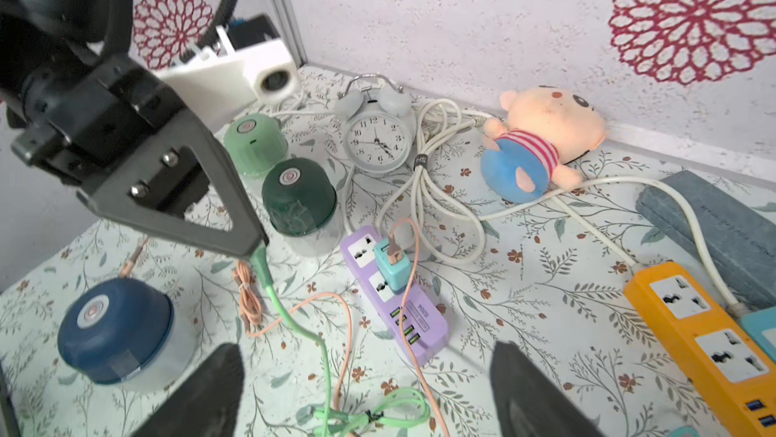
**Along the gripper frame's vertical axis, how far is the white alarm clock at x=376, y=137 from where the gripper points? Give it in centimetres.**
down by 8.2

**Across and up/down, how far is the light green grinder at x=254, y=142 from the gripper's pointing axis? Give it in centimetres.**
left by 16.3, down by 8.1

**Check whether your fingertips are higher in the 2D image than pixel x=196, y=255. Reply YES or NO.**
NO.

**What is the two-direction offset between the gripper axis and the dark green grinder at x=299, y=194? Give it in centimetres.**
left by 8.1, down by 9.9

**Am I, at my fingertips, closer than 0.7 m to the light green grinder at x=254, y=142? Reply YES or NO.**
YES.

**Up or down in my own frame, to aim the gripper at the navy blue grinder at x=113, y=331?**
down

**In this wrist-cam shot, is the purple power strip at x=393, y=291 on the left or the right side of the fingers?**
right

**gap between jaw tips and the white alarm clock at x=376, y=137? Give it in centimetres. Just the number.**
40.8

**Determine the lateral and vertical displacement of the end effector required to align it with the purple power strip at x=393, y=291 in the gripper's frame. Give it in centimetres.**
right by 2.7, down by 17.5

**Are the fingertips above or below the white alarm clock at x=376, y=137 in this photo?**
Below.

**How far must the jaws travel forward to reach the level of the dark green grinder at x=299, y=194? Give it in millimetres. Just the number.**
270

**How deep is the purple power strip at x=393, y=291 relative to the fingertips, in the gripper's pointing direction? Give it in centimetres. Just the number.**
20.5

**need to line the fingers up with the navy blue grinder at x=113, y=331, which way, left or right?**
left

